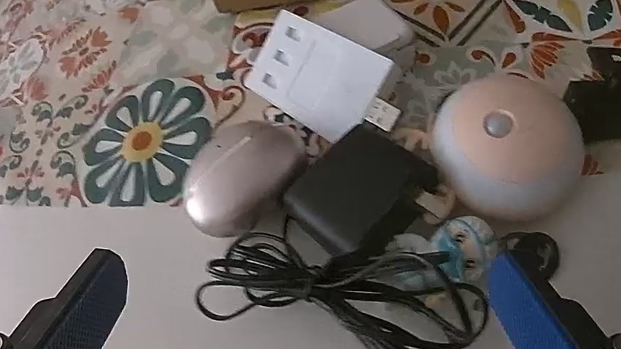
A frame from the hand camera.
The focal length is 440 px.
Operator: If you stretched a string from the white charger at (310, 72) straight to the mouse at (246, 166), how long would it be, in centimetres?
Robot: about 6.2 centimetres
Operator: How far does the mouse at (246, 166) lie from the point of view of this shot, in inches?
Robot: about 7.6 inches
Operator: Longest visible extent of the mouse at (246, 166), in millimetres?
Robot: about 61 millimetres
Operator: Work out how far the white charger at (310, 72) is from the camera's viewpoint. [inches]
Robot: about 8.8 inches
